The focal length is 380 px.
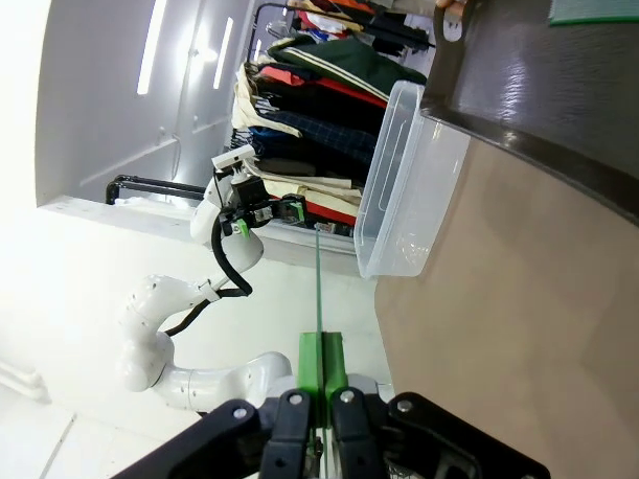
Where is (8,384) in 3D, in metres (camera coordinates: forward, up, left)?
(2.241, -1.208, 2.646)

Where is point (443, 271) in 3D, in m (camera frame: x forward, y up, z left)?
(0.556, -0.048, -0.191)

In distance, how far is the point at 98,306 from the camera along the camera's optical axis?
6.619ft

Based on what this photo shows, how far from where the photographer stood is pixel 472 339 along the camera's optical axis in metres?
0.426

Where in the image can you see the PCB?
(320,288)

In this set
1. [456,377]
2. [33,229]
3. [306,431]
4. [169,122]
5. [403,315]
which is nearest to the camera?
[306,431]

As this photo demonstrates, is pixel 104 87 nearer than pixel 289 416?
No

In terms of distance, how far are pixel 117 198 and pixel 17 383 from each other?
1.927m

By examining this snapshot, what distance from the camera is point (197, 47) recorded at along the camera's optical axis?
3673 millimetres

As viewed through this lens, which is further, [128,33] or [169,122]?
[169,122]

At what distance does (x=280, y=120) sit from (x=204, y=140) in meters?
3.599

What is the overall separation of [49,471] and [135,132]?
284.3 cm

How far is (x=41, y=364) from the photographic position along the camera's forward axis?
225.0cm

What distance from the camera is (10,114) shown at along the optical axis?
1.535 m

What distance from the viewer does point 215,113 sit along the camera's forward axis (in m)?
5.090

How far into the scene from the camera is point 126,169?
284.2 centimetres

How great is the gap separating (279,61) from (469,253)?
1.459 meters

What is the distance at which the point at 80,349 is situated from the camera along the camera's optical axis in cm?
216.7
